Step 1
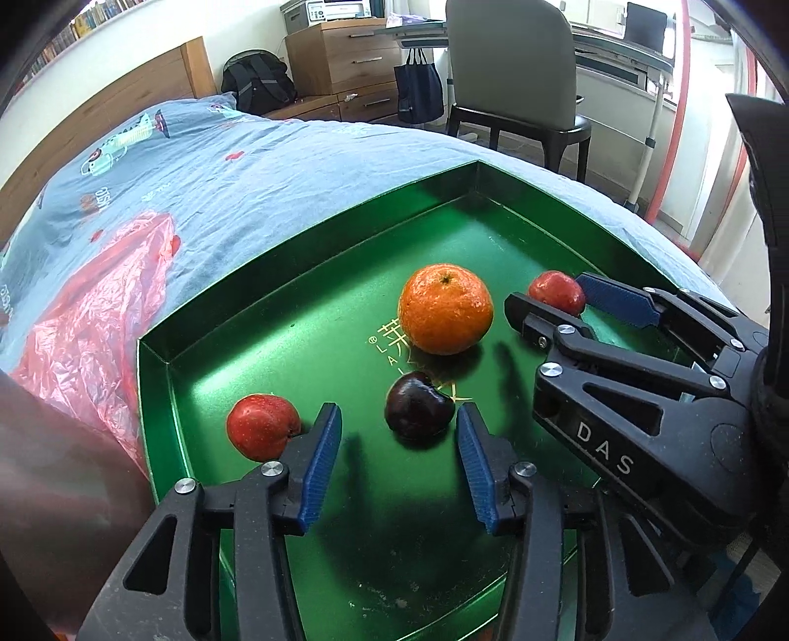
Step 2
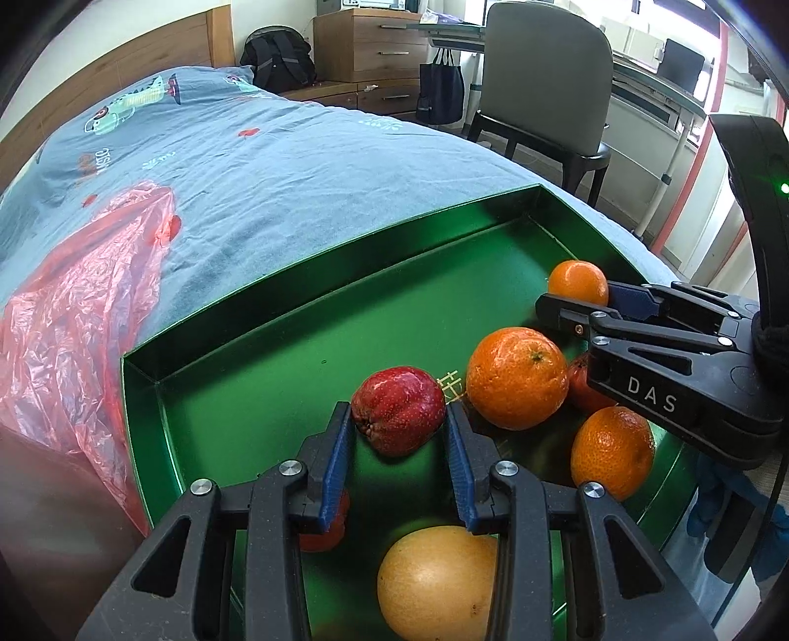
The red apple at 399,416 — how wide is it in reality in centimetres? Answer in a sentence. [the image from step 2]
It's about 3.3 cm across.
